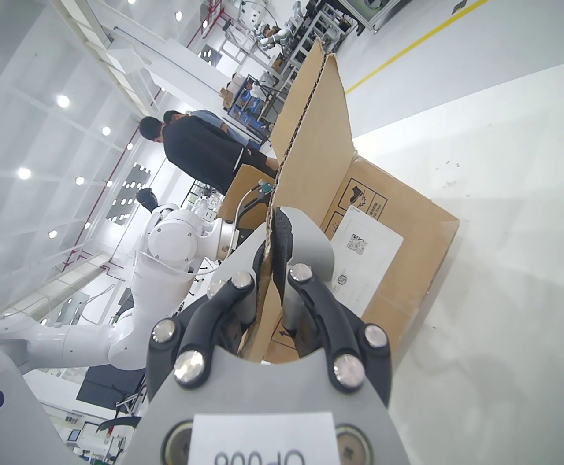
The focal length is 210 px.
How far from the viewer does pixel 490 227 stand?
0.242 metres

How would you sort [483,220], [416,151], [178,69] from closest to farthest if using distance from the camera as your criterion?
[483,220] → [416,151] → [178,69]

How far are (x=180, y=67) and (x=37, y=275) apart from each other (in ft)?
20.020

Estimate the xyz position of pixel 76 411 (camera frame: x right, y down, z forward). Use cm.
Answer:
(-407.0, 386.7, 396.8)

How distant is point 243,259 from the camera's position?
99 mm

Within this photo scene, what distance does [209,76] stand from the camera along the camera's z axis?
4.282 metres

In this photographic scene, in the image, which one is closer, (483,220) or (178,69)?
(483,220)

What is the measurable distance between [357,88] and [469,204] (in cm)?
285.0

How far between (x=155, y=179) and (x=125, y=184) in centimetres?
94.4

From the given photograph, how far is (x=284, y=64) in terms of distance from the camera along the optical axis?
413.8 cm

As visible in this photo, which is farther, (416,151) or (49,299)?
(49,299)

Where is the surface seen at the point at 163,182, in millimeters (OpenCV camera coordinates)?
(-3086, -1231, 5915)

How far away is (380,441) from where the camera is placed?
0.146ft

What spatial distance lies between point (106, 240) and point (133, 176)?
2046 mm

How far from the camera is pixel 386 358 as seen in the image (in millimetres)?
61

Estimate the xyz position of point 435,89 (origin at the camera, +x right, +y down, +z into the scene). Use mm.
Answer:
(1092, -918, 1306)

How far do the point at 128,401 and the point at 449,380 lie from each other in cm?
592.1

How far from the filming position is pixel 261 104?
14.648 feet

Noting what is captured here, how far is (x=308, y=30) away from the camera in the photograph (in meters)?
3.812

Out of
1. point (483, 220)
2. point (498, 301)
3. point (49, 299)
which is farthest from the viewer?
point (49, 299)

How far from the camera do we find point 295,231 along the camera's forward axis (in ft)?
0.321

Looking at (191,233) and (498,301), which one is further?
(191,233)
